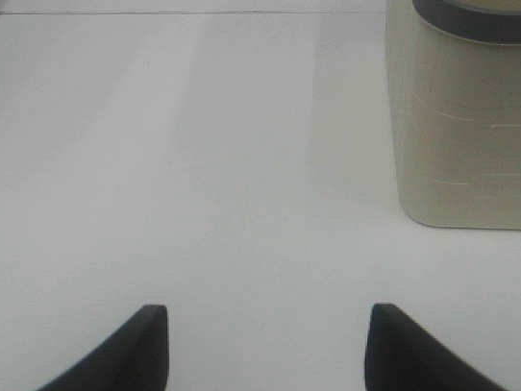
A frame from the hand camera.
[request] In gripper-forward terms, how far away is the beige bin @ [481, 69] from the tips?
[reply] roughly 20.1 cm
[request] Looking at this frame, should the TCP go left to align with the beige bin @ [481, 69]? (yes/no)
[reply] no
